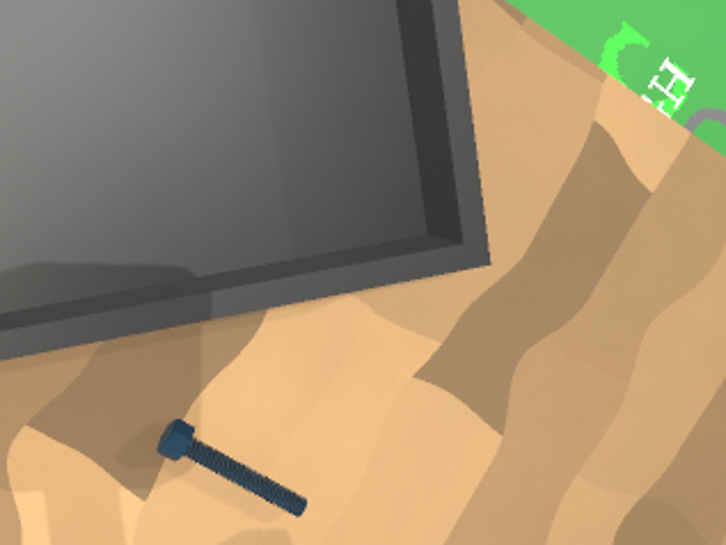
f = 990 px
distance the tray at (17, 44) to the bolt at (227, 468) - 10.2 cm.
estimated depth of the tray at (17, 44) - 20.3 cm.
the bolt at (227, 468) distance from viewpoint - 22.3 cm.
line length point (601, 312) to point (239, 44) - 11.1 cm.
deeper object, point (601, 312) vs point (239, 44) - Point (601, 312).
